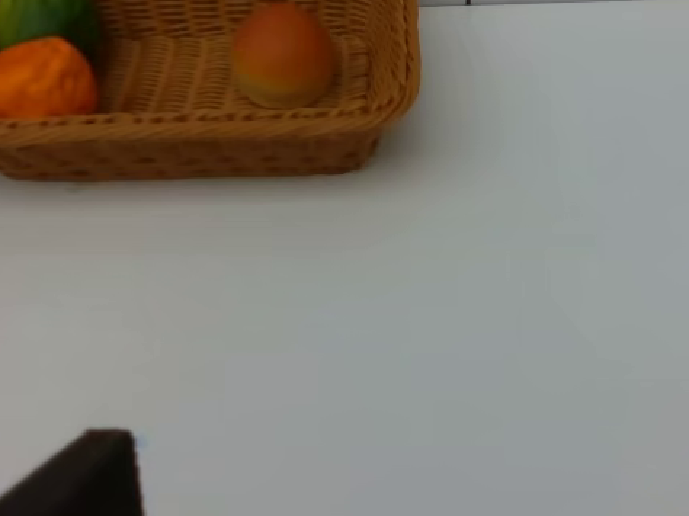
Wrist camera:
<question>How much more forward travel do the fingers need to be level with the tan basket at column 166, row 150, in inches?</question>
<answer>About 15.5 in</answer>
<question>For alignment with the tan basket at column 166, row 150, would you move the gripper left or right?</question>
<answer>Left</answer>
